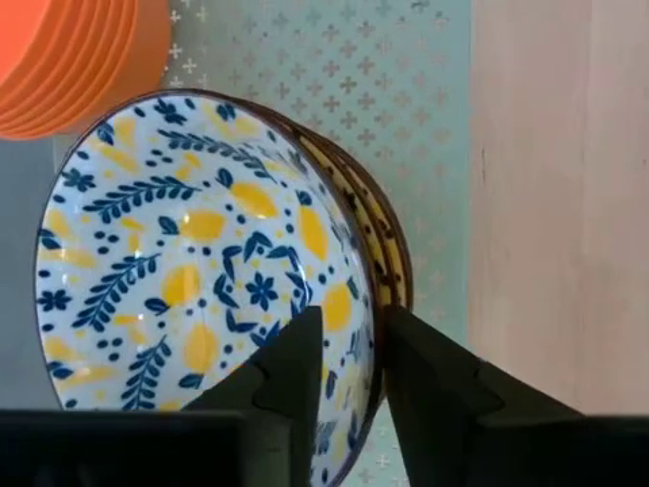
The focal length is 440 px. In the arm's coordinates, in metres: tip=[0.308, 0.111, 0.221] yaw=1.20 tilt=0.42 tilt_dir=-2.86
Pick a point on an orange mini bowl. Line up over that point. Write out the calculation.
Orange mini bowl: pixel (135, 79)
Spot straight below the gripper: (406, 268)
Error right in the image ≈ -0.120 m
Error up in the image ≈ 0.100 m
Image right, in the arm's axes = (cos(yaw), sin(yaw)) = (cos(1.20), sin(1.20)) = (0.362, 0.932)
Image up, in the arm's axes = (-sin(yaw), cos(yaw)) = (-0.932, 0.362)
Move = error right × image right + error up × image up = -0.120 × (0.362, 0.932) + 0.100 × (-0.932, 0.362) = (-0.137, -0.076) m
Goal = tip + move = (0.308, 0.111) + (-0.137, -0.076) = (0.171, 0.035) m
Length of the move = √((-0.137)² + (-0.076)²) = 0.157 m
Lined up to begin with (within 0.02 m)? 0.157 ≥ 0.02, so no
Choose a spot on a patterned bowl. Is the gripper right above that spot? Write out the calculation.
Patterned bowl: pixel (198, 241)
Spot straight below the gripper: (406, 268)
Error right in the image ≈ -0.063 m
Error up in the image ≈ 0.021 m
Image right, in the arm's axes = (cos(yaw), sin(yaw)) = (cos(1.20), sin(1.20)) = (0.362, 0.932)
Image up, in the arm's axes = (-sin(yaw), cos(yaw)) = (-0.932, 0.362)
Move = error right × image right + error up × image up = -0.063 × (0.362, 0.932) + 0.021 × (-0.932, 0.362) = (-0.042, -0.051) m
Goal = tip + move = (0.308, 0.111) + (-0.042, -0.051) = (0.266, 0.060) m
Length of the move = √((-0.042)² + (-0.051)²) = 0.066 m
Lined up (within 0.02 m)? 0.066 ≥ 0.02, so no
